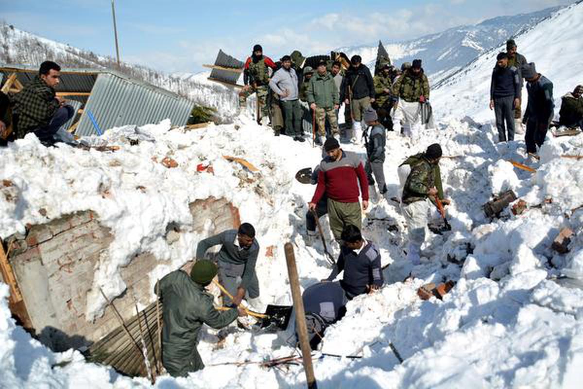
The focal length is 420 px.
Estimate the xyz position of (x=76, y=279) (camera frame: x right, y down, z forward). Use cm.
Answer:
(-215, 85, 417)

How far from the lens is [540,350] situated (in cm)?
290

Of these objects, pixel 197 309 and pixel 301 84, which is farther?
pixel 301 84

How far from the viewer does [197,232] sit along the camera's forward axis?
5.78 m

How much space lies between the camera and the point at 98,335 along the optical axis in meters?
4.38

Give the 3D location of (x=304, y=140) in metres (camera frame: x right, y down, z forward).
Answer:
(0.32, -1.29, 10.02)

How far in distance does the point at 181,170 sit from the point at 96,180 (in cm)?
162

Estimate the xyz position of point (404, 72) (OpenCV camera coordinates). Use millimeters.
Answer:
(2753, -2953, 10133)

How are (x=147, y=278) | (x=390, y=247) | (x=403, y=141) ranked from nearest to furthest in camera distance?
(x=147, y=278)
(x=390, y=247)
(x=403, y=141)

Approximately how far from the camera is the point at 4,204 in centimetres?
360

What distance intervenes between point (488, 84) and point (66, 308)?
26.4 meters

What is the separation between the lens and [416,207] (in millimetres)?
6414

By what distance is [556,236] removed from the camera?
4754 mm

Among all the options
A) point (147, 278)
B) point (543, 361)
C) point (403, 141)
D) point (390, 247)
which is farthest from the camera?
point (403, 141)

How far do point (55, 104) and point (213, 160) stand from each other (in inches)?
91.0

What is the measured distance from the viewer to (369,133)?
26.5 ft

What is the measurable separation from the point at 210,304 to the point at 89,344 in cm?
130

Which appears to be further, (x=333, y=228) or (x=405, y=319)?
(x=333, y=228)

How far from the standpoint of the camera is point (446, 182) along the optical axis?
8734 mm

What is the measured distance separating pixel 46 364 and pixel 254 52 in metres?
8.28

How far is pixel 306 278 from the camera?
6.94m

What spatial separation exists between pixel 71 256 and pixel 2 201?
32.9 inches
